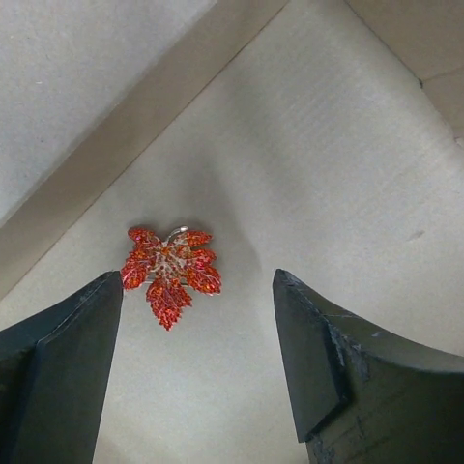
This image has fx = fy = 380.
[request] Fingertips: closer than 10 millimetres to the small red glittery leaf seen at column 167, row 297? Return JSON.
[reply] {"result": false}
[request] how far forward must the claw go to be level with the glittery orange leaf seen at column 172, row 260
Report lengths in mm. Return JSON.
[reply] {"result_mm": 17}
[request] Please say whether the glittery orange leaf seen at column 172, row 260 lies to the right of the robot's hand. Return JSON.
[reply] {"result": false}
